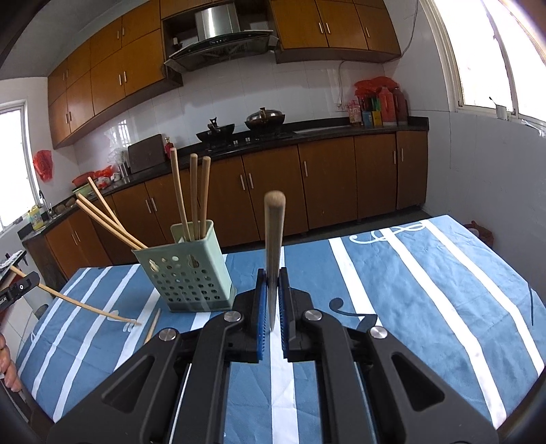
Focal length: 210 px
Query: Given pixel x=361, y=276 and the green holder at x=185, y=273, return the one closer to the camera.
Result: The green holder at x=185, y=273
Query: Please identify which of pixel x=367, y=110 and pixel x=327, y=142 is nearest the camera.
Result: Pixel x=327, y=142
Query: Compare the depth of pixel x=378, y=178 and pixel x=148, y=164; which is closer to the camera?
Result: Pixel x=378, y=178
